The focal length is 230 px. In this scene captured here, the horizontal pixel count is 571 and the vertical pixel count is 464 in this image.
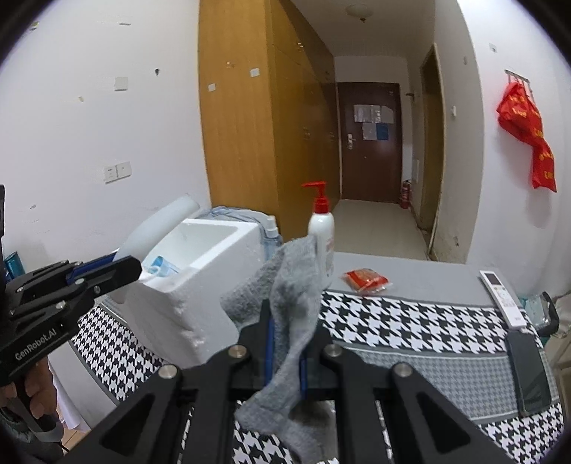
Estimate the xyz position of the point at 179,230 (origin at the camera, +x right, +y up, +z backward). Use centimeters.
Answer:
(-18.4, 0.4, -36.9)

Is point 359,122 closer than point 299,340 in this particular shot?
No

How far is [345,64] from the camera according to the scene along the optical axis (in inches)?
117.58

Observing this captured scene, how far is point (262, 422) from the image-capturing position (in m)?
0.06

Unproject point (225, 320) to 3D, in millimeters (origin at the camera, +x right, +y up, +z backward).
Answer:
(-73, -106, -256)

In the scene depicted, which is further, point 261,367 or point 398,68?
point 398,68

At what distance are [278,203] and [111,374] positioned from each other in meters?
1.42

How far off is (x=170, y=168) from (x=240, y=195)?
0.55 metres

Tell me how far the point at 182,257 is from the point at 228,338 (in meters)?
0.18

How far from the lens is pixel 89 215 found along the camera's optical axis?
0.84m

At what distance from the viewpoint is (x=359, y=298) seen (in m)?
0.39

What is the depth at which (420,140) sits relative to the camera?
243.7cm

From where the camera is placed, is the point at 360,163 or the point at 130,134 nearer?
the point at 130,134

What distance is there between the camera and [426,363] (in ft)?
0.77

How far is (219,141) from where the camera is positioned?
154.4cm

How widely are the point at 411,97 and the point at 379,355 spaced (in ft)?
12.19

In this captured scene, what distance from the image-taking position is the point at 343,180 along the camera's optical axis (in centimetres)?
379.2

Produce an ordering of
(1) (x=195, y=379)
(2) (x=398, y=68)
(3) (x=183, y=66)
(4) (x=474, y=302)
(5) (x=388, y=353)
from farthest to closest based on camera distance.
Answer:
(2) (x=398, y=68), (3) (x=183, y=66), (4) (x=474, y=302), (5) (x=388, y=353), (1) (x=195, y=379)

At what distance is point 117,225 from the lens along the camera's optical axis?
3.339ft

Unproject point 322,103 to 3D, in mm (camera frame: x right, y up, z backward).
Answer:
(452, 1583, -2462)

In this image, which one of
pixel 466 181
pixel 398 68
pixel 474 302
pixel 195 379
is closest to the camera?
pixel 195 379

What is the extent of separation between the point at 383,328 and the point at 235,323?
0.910ft

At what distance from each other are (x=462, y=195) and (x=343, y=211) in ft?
6.88
